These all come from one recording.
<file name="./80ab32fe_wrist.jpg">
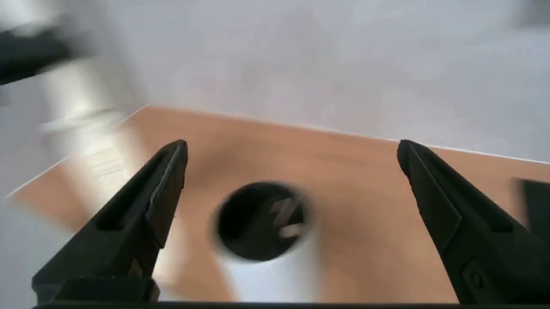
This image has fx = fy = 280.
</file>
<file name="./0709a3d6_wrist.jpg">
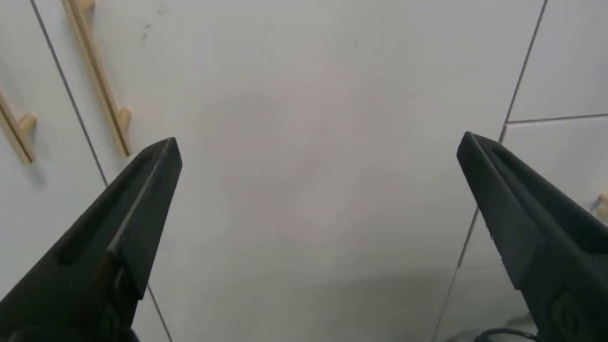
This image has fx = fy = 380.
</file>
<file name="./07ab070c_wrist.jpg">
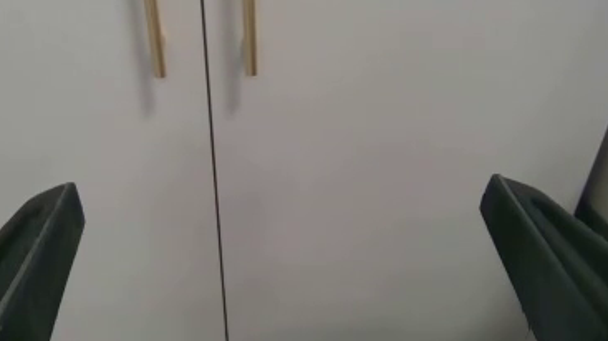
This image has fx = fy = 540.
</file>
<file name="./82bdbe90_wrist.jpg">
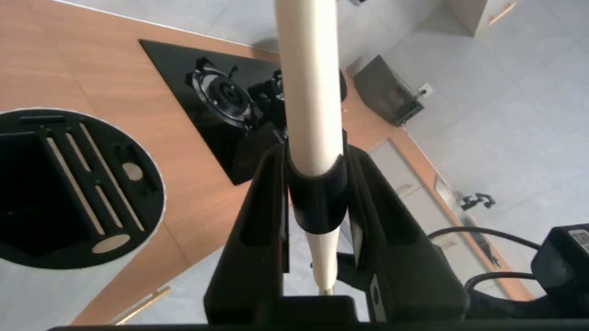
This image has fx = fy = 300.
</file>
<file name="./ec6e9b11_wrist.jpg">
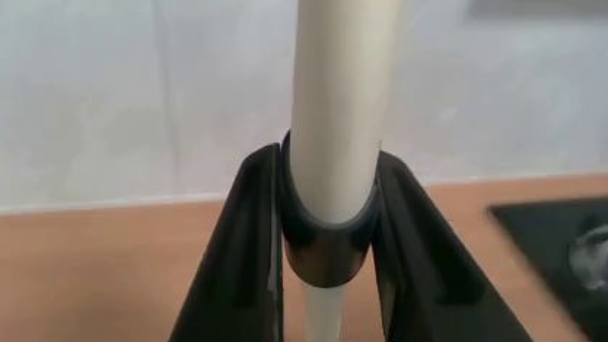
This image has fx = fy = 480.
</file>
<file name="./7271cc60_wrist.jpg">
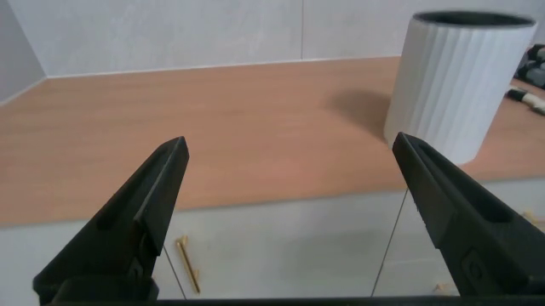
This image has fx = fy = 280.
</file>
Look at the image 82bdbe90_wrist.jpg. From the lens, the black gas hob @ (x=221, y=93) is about 783 mm away.
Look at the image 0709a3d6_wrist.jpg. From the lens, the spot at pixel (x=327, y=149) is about 370 mm away.
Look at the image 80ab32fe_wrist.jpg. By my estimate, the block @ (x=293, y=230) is 388 mm from the camera.
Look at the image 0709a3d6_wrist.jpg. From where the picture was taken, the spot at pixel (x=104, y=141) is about 329 mm away.
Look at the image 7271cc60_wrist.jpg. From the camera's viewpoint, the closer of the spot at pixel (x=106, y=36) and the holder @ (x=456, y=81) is the holder @ (x=456, y=81).
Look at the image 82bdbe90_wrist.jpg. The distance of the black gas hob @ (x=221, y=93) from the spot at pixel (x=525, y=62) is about 1624 mm.
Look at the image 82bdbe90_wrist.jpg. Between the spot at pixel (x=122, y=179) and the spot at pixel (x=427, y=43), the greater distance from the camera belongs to the spot at pixel (x=427, y=43).
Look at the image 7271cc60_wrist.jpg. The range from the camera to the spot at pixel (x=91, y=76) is 819 mm.
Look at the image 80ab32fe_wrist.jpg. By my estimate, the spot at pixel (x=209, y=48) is 898 mm from the camera.
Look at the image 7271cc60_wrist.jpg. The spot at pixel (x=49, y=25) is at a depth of 750 mm.
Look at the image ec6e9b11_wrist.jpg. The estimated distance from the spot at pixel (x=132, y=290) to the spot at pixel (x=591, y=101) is 831 mm.
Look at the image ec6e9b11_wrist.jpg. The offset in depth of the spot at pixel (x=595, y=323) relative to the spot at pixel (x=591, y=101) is -231 mm.
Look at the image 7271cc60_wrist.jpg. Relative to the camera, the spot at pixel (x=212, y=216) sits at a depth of 401 mm.
